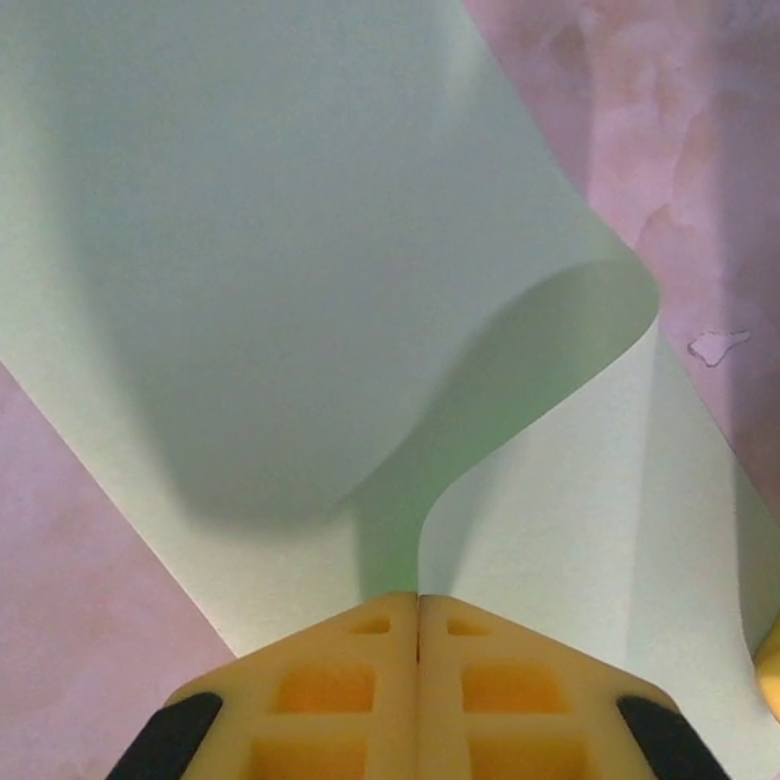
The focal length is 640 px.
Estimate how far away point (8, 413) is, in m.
0.090
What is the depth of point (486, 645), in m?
0.075
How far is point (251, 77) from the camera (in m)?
0.104
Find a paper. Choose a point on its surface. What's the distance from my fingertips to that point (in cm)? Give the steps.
Where the fingertips would meet: at (418, 628), depth ≈ 9.4 cm
Paper: at (273, 247), depth ≈ 10.4 cm
Forward = object depth − fingertip depth = 10.4 − 9.4 = 1.0 cm
Right of the fingertips ≈ -2.4 cm
Down from the fingertips ≈ -5.8 cm
Distance = √(forward² + right² + down²) = √(1.0² + (-2.4)² + (-5.8)²) = 6.4 cm
